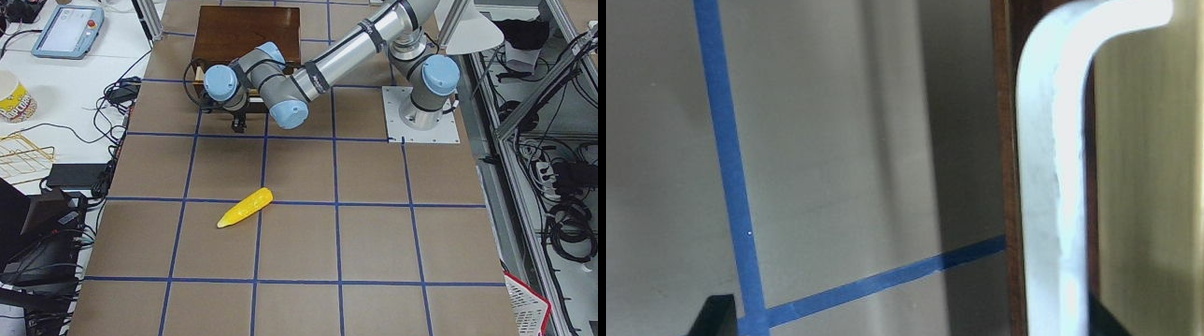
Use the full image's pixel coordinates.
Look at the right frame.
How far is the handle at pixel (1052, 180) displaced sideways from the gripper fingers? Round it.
right 3 cm

